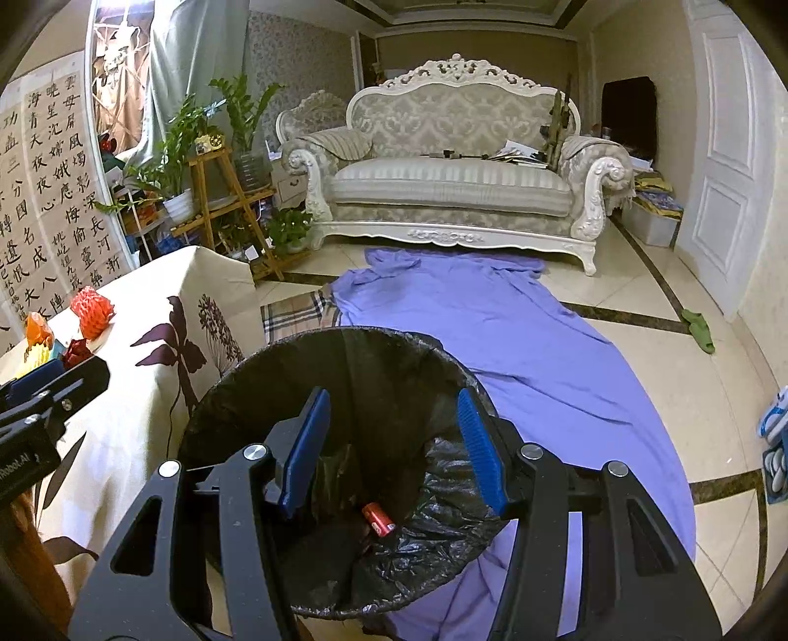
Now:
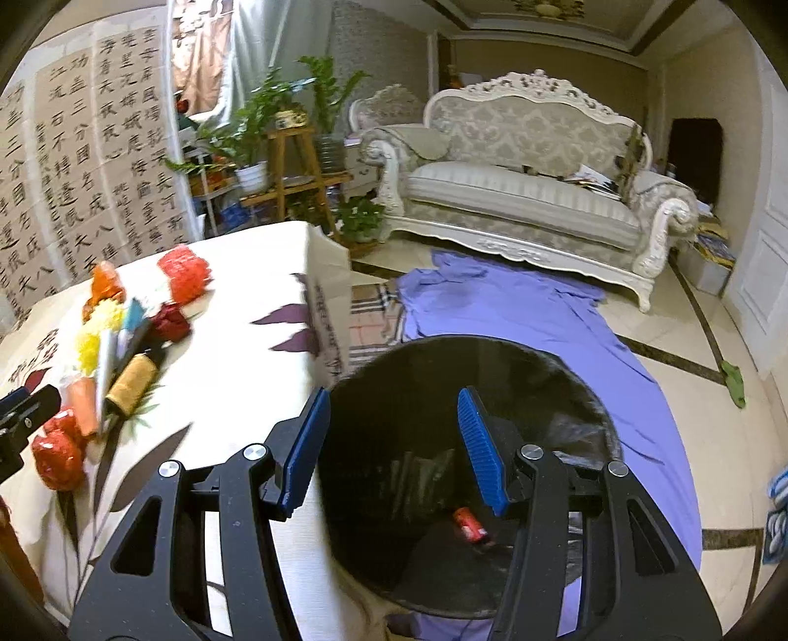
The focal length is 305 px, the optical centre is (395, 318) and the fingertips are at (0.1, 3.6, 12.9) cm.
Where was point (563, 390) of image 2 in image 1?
[436, 371]
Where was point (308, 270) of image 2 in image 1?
[187, 292]
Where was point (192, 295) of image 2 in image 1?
[97, 330]
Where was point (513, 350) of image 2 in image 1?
[381, 336]
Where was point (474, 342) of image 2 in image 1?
[338, 334]
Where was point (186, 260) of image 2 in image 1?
[88, 300]
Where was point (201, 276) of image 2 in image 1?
[103, 312]
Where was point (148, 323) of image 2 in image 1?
[59, 358]
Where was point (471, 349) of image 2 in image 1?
[337, 342]
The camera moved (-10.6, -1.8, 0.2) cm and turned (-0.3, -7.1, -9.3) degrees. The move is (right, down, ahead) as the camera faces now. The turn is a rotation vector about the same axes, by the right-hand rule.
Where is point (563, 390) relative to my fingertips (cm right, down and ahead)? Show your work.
Match in image 1: (436, 371)
Lens distortion: too large to triangulate
Estimated depth ≈ 26.9 cm
Right of the camera ≈ 17.1 cm
Down from the camera ≈ 7.3 cm
Offset = (right, down, depth) − fingertips = (17.1, 7.3, 26.9) − (0.1, 3.6, 12.9) = (17.0, 3.7, 14.0) cm
Would the fingertips close on that exact spot? no
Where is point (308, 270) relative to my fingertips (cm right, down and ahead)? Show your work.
Match in image 1: (187, 292)
Lens distortion: too large to triangulate
Estimated depth ≈ 32.0 cm
Right of the camera ≈ -9.4 cm
Down from the camera ≈ -5.2 cm
Offset = (right, down, depth) − fingertips = (-9.4, -5.2, 32.0) − (0.1, 3.6, 12.9) = (-9.5, -8.8, 19.1) cm
Would the fingertips close on that exact spot? no
